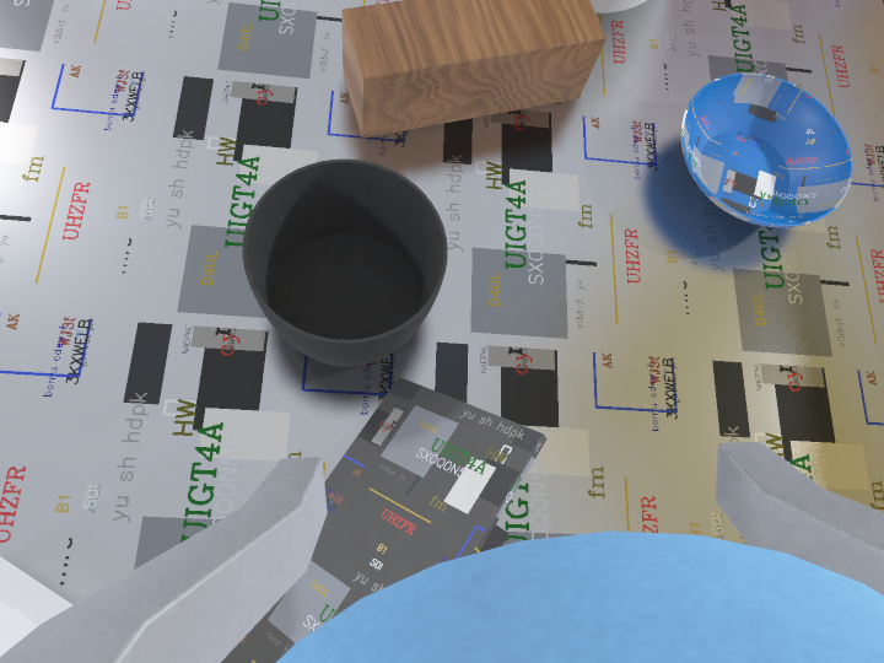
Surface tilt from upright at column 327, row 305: 90°
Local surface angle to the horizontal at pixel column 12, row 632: 0°
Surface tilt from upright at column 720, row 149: 90°
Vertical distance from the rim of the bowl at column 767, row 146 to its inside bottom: 28mm
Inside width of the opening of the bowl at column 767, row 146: 111mm
